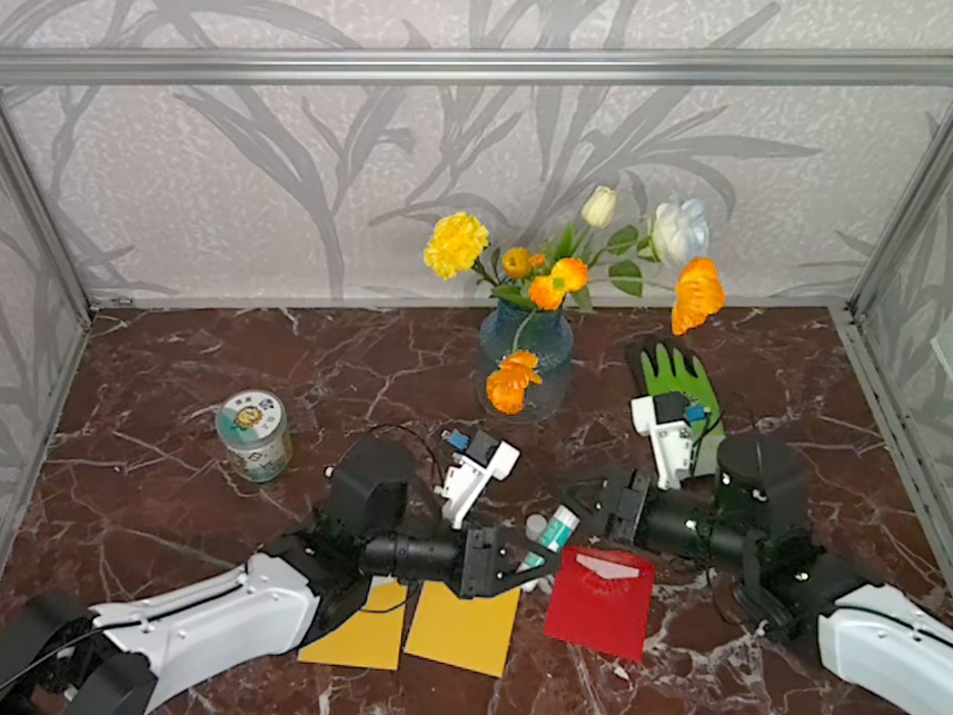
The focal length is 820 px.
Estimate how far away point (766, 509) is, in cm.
62.1
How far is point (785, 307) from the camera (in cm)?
122.8
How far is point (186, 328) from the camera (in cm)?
121.2
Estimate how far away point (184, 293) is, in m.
1.264
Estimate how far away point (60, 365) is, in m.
1.225
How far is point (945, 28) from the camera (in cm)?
95.0
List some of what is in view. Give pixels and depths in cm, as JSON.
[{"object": "artificial flower bouquet", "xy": [675, 251], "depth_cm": 83.2}, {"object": "blue textured glass vase", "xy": [546, 334], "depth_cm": 101.4}]
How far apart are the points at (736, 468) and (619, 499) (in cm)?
10.8
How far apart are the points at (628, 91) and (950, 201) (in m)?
0.460
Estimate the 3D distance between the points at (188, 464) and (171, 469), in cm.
2.3
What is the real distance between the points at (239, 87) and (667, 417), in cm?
65.0
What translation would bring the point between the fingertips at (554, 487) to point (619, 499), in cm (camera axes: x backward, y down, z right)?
8.5, -0.1, 4.5
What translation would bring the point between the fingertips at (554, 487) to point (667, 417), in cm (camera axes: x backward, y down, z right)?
4.1, -7.0, 9.8
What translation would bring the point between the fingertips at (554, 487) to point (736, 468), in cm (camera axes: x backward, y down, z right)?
15.4, -3.6, 12.0
